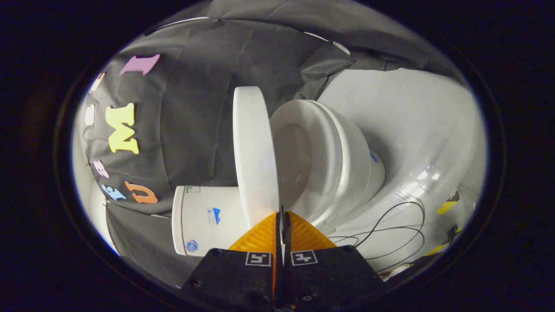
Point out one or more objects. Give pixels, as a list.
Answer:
- raised toilet lid (253, 151)

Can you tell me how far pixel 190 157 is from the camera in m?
0.848

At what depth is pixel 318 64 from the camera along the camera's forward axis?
0.654m

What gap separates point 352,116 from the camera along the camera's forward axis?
0.592 meters

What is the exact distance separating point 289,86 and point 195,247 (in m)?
1.121

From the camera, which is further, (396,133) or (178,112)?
(178,112)

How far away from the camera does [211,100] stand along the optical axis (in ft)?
2.367

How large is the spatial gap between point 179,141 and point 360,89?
1136 millimetres

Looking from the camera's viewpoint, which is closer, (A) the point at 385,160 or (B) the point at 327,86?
(A) the point at 385,160

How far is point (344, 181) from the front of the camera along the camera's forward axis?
0.581ft

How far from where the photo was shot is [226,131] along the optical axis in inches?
35.27

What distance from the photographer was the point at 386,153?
425 millimetres

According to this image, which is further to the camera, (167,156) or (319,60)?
(167,156)

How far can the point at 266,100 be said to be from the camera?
896 mm

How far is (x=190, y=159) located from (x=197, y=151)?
3.55 inches

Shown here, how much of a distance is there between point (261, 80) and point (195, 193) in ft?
2.761

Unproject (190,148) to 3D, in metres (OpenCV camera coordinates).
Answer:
(-0.629, -0.072, 0.817)

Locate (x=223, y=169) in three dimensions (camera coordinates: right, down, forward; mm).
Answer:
(-464, 105, 1059)
